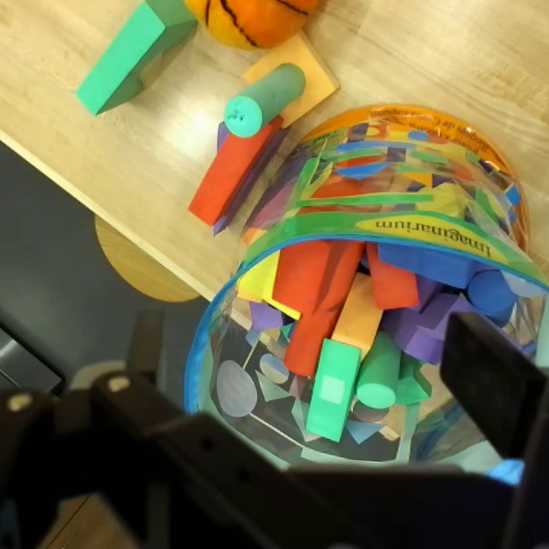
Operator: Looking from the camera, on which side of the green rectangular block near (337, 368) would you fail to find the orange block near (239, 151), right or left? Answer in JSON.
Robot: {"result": "right"}
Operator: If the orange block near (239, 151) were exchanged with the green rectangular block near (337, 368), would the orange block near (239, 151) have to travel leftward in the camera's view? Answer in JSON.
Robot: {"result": "no"}
